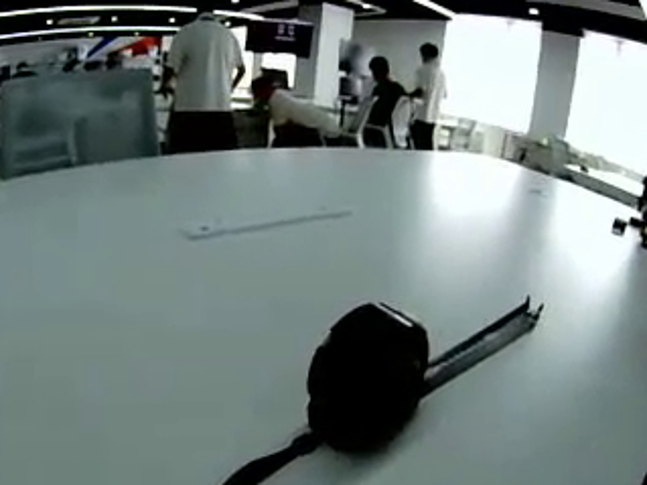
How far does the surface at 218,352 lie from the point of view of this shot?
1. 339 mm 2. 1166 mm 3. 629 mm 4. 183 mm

1

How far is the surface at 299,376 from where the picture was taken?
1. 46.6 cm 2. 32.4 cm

2

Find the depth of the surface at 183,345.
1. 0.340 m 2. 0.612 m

1

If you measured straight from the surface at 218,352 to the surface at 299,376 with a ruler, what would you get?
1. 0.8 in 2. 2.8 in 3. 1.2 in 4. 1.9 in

2

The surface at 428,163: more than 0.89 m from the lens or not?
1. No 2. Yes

2

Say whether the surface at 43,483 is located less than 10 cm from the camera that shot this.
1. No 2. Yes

1

